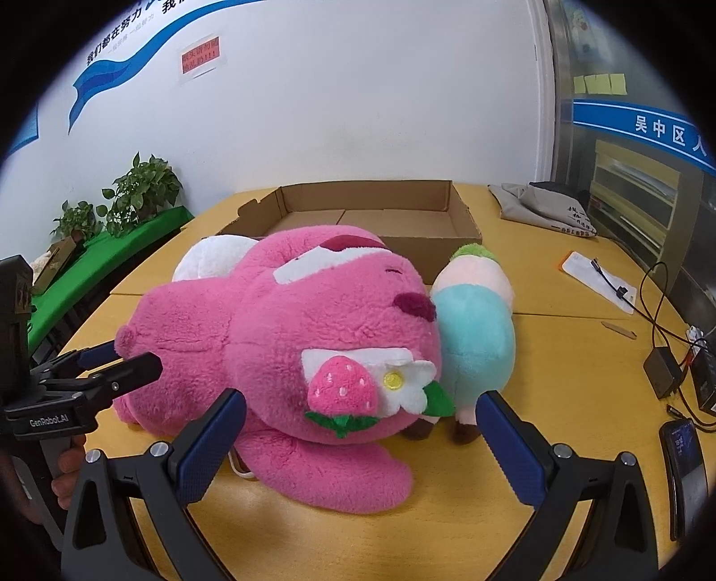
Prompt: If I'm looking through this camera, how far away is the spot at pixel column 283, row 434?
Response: 0.179 m

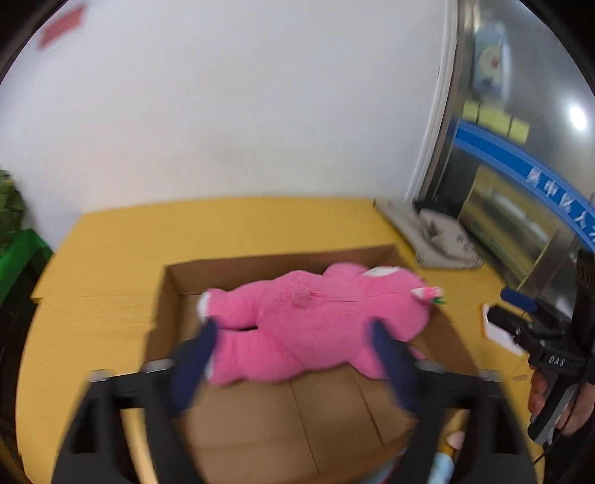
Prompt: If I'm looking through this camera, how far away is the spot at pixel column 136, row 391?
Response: 0.060 m

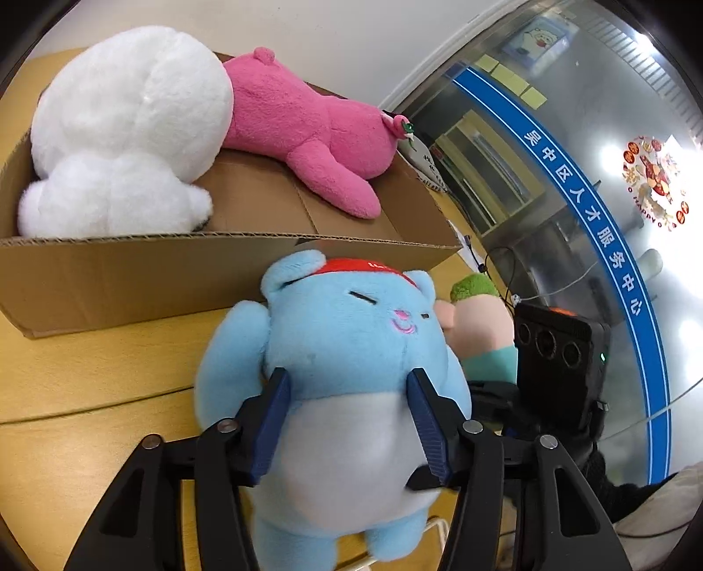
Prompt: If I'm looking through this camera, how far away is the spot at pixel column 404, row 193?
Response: 0.383 m

